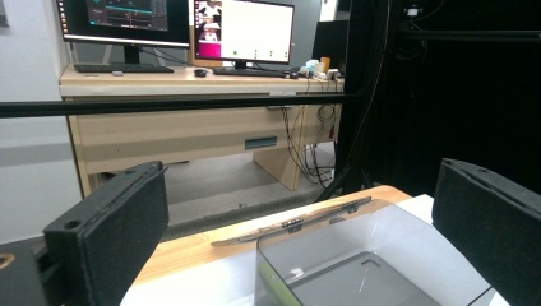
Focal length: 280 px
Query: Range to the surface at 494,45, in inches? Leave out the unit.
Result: 42.5
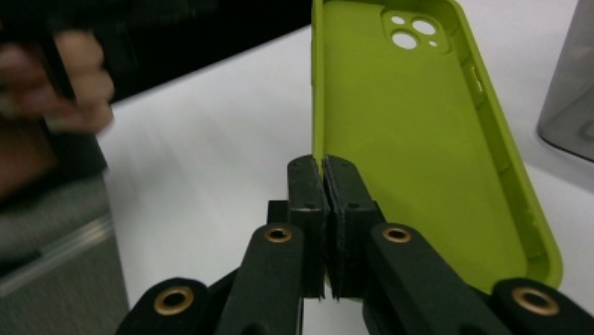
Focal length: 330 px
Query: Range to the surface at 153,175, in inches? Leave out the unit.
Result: 10.3
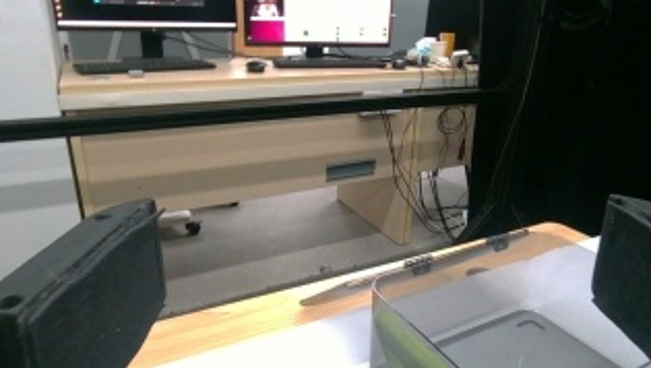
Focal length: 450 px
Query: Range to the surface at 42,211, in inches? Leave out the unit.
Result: 49.7
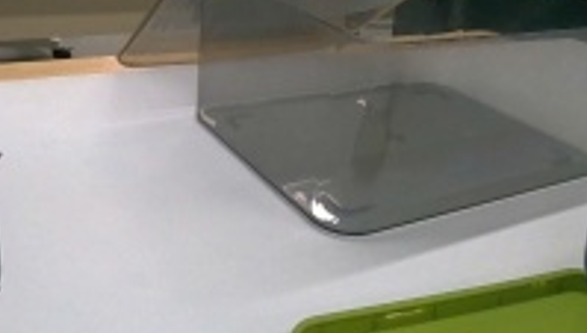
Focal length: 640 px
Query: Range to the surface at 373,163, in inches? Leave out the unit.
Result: 11.8
